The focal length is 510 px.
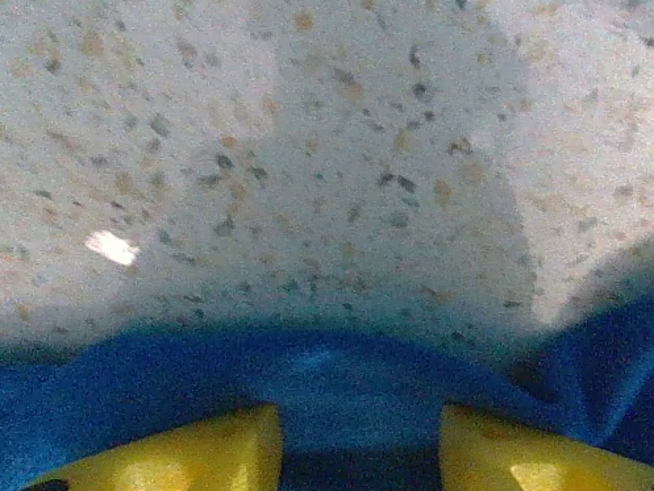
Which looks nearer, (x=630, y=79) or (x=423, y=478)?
(x=630, y=79)

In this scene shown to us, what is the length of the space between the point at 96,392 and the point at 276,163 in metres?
0.047

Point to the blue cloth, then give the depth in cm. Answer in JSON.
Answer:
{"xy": [352, 381], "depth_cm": 8.4}

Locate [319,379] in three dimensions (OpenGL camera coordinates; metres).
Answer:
(-0.001, -0.022, -0.084)

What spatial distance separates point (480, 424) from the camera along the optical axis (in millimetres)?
79

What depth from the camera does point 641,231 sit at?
7.6 centimetres

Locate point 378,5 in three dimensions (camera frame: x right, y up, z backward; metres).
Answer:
(0.007, 0.031, -0.065)

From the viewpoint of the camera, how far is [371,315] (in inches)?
3.29

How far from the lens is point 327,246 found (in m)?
0.079

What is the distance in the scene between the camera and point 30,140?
0.243 feet

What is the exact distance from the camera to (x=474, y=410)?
0.277 feet

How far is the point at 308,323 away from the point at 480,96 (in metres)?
0.044

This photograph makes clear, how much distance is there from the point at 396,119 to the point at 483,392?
46mm

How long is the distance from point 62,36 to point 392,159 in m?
0.047

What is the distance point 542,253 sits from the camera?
7.8cm

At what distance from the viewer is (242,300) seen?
0.083 m
